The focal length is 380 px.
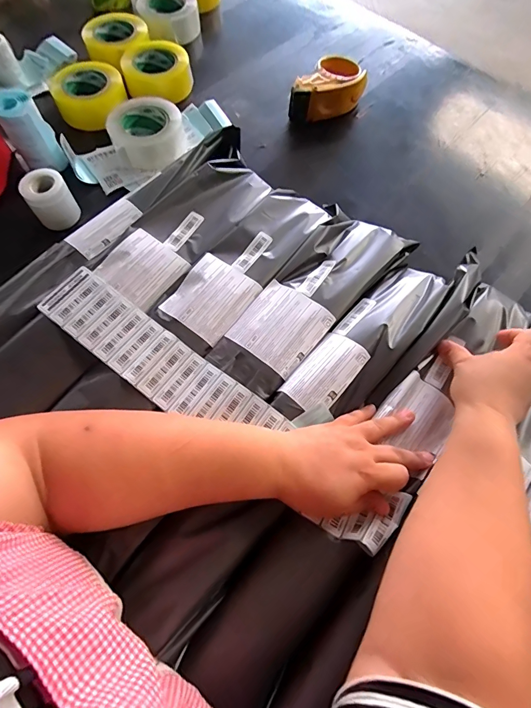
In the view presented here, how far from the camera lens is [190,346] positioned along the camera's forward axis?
44.1 cm

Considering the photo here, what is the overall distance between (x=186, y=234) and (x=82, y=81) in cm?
47.5

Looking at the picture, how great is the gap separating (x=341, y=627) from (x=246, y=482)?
0.157 m

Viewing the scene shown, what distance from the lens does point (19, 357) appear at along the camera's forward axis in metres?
0.430

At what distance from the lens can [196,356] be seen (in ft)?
1.432

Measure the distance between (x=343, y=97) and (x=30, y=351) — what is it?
0.669 meters

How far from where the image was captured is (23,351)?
0.429 metres

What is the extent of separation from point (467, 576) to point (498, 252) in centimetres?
50.9

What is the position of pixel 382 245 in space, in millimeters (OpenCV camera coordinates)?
(154, -144, 504)

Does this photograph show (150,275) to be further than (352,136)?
No

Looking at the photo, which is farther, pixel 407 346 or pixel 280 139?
pixel 280 139

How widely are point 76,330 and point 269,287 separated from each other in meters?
0.231

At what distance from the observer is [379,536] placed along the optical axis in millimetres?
354

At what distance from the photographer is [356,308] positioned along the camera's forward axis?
0.474m

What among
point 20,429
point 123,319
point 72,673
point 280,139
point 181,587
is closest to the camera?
point 72,673

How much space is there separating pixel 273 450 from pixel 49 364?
29.7cm

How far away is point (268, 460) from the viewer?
33.8 cm

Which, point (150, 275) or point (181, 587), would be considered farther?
point (150, 275)

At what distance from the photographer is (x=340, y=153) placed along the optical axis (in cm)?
70.0

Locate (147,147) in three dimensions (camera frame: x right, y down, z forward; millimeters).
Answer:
(-196, -342, 632)

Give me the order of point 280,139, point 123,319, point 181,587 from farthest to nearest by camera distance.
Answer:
point 280,139
point 123,319
point 181,587

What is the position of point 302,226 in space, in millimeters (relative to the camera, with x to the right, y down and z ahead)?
(50, -173, 518)

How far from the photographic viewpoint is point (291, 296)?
18.31 inches
